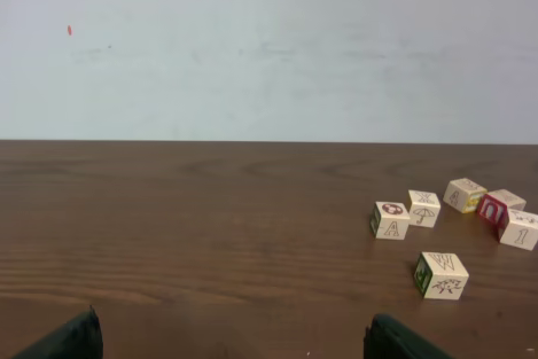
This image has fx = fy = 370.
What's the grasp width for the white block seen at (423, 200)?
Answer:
about 31 millimeters
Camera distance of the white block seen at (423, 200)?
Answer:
about 417 millimeters
